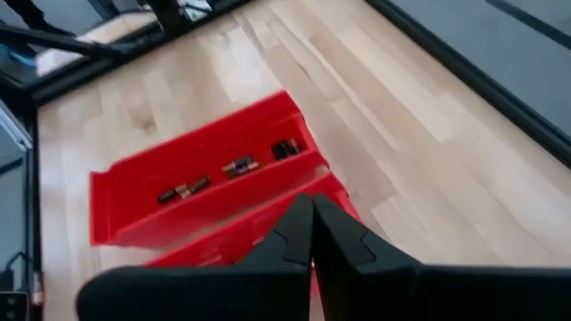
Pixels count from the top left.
Please tell me how long the red tray at pixel (131, 179) is. Use mm. Number only. 299
Tell me the width of the red tray at pixel (131, 179) in the real world. Use mm. Number only. 128
What's the range from the camera to the red tray at pixel (131, 179)? Use mm. Number only. 401
